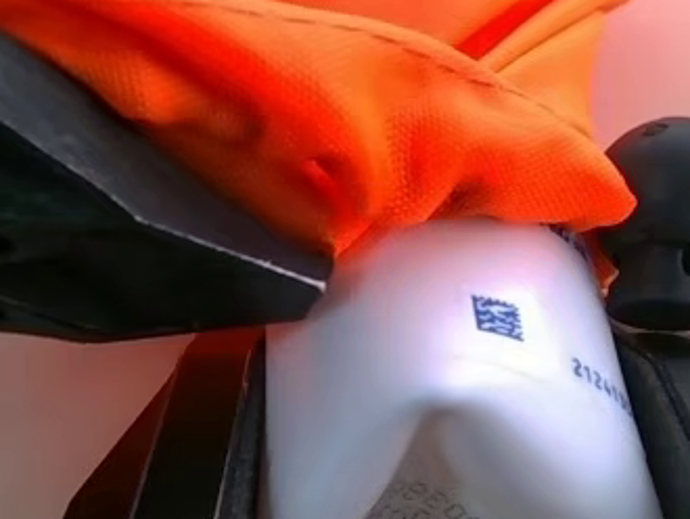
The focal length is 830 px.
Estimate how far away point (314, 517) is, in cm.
6.3
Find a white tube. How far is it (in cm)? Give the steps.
Position in the image: (458, 448)
Endpoints: (268, 444), (642, 452)
Size in the image = √((642 − 268)² + (452 − 444)²) = 374 px
True size ≈ 3.0 cm
Depth = focal length × true size / size in the image = 830 × 3.0 / 374 = 6.7 cm
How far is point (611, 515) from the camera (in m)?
0.062
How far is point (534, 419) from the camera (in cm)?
6.1
